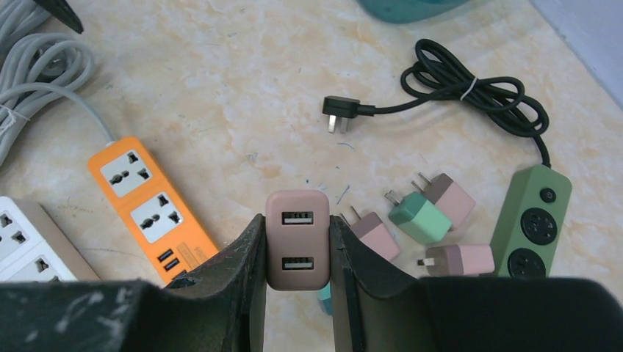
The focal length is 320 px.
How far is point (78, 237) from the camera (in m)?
0.289
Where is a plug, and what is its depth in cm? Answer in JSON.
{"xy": [297, 208], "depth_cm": 12.6}
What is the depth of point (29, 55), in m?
0.295
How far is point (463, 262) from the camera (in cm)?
27.6
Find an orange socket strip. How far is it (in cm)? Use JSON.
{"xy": [178, 246], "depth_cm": 26.6}
